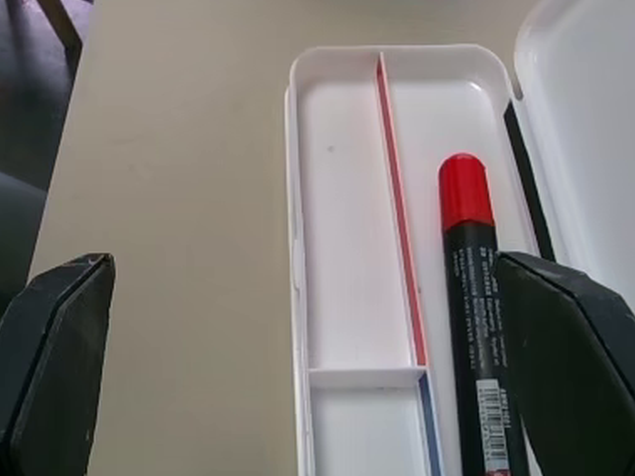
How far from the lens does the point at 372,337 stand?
8.32 inches

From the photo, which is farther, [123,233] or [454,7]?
[454,7]

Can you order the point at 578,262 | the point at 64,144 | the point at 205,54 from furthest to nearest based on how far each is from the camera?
the point at 205,54
the point at 64,144
the point at 578,262

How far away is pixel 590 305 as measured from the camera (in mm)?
100

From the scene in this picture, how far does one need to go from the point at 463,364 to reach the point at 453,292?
25mm

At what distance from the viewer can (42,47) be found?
131.3 centimetres

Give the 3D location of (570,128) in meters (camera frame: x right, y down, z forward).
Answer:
(0.087, -0.038, 0.236)

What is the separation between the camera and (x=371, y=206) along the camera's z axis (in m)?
0.239

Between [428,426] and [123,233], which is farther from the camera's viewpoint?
[123,233]

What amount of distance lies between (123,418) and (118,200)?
3.25 inches

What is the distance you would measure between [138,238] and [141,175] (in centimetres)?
2.8

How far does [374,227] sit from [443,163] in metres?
0.035

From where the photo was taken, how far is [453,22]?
295 millimetres

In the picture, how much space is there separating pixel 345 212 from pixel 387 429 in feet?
0.254

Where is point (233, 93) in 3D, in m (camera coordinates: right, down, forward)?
(-0.035, -0.060, 0.270)

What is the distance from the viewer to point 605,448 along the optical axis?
89mm

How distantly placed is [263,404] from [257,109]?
121 millimetres

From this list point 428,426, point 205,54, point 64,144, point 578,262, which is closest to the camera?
point 428,426

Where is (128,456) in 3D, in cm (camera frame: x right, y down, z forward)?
(-5.7, 6.6, 19.4)

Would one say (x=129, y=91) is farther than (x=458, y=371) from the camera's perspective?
Yes

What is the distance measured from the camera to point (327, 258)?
226 mm

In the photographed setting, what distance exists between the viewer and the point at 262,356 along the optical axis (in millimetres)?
213

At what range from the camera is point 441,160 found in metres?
0.248
